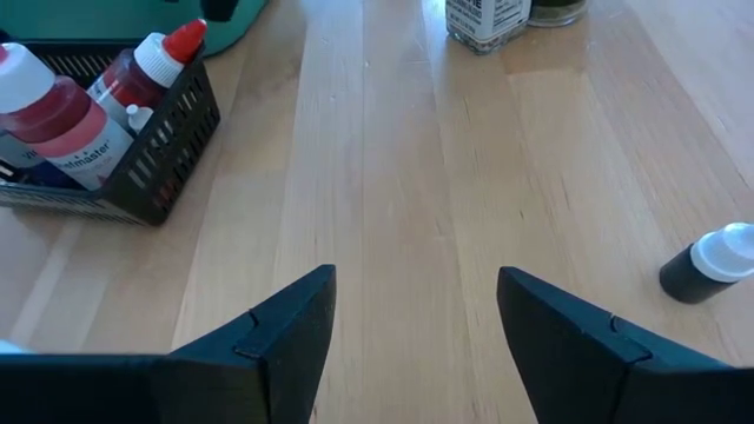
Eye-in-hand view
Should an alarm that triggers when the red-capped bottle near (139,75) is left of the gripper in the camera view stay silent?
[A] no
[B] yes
[A] no
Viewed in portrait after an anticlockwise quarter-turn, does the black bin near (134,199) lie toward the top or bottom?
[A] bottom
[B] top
[A] bottom
